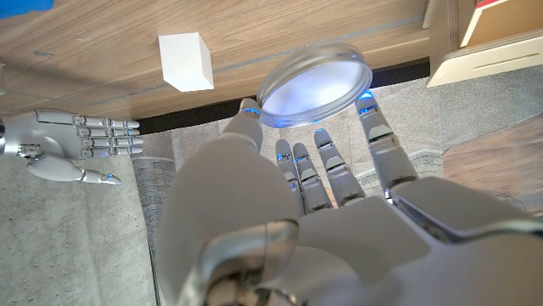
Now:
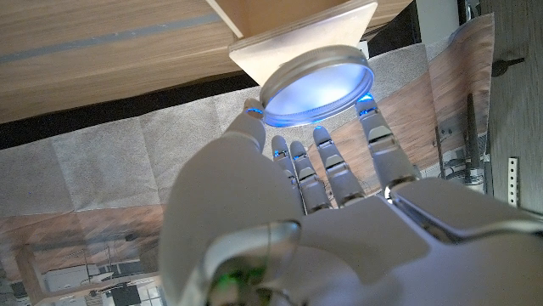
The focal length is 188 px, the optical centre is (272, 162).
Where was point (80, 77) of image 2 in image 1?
[255, 78]
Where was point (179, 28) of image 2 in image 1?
[354, 37]
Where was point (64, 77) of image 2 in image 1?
[247, 78]
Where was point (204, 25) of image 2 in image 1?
[375, 33]
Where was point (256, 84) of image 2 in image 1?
[389, 83]
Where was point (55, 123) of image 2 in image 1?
[219, 111]
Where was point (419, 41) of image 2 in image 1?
out of view
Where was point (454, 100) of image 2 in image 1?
out of view
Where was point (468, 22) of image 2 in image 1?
out of view
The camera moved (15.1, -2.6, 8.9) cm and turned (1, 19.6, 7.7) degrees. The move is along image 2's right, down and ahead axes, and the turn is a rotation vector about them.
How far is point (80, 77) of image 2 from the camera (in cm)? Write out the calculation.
Match in image 1: (255, 78)
Lens distortion: small, but non-square pixels can throw off triangulation
Depth ~ 39.0 cm
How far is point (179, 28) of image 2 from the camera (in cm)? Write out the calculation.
Match in image 1: (354, 37)
Lens distortion: small, but non-square pixels can throw off triangulation
Depth ~ 31.3 cm
